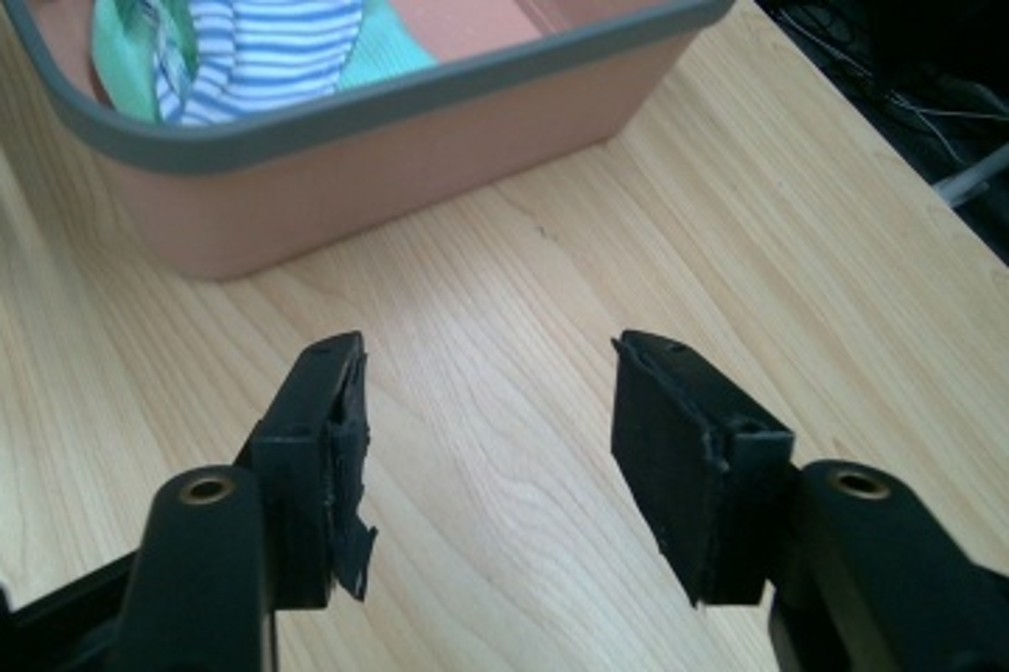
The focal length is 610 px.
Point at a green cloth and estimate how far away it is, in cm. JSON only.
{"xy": [388, 54], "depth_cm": 26.3}
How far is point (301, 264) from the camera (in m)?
0.246
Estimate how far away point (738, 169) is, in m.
0.328
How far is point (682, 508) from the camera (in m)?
0.078
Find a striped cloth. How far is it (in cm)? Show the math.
Pixel: (273, 43)
Edge pixels: (155, 63), (343, 63)
Apparent size = 343 − 155 = 188 px
Actual size ≈ 7.6 cm
Depth = focal length × actual size ÷ apparent size = 610 × 7.6 ÷ 188 = 24.7 cm
